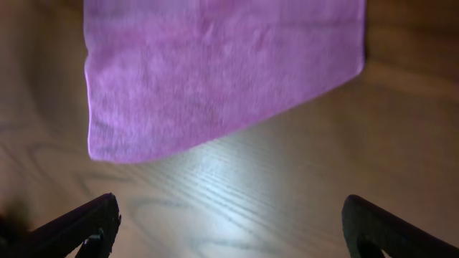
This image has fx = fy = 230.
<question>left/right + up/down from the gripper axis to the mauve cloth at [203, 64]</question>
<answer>The gripper should go 2.5 cm to the left and 3.2 cm up.</answer>
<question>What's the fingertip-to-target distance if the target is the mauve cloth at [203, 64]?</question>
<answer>Around 17.2 cm to the mauve cloth.</answer>
